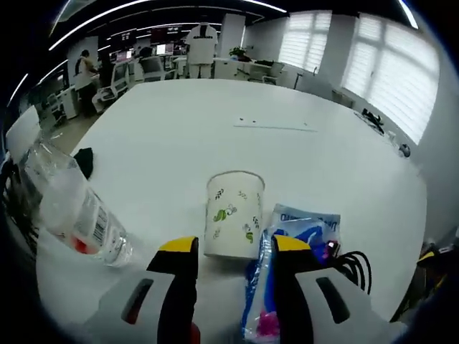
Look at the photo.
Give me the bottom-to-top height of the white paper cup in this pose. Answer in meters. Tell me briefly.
It's 0.069 m tall.
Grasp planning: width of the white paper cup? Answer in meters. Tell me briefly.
I'd estimate 0.053 m.
